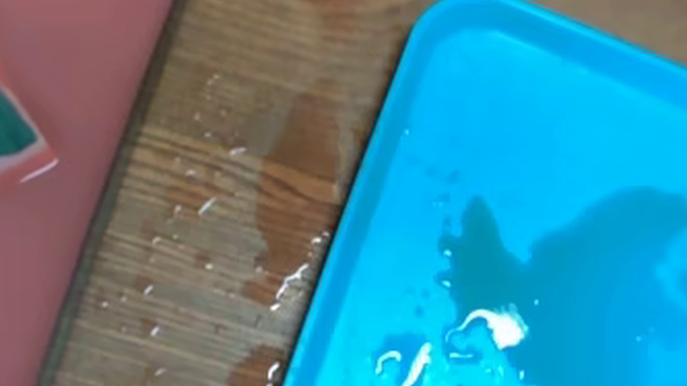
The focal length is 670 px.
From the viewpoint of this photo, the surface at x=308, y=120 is 13.2 inches away.
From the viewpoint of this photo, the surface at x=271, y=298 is 11.8 inches away.
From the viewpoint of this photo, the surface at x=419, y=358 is 11.6 inches away.
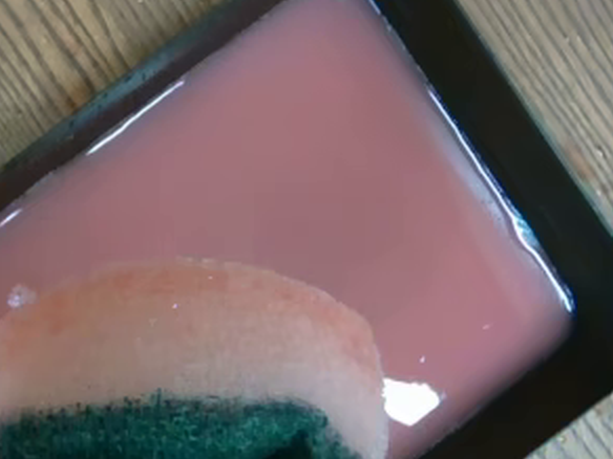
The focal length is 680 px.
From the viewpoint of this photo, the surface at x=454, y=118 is 11.0 inches away.
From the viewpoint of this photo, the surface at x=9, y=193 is 8.8 inches away.
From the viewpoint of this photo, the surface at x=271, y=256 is 10.3 inches away.
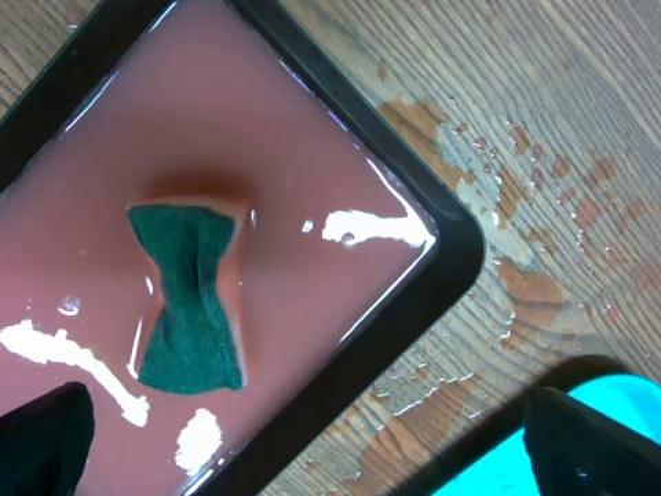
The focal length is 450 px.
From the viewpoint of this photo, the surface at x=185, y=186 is 8.2 inches away.
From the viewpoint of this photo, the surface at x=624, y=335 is 10.9 inches away.
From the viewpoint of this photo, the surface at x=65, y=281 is 8.2 inches away.
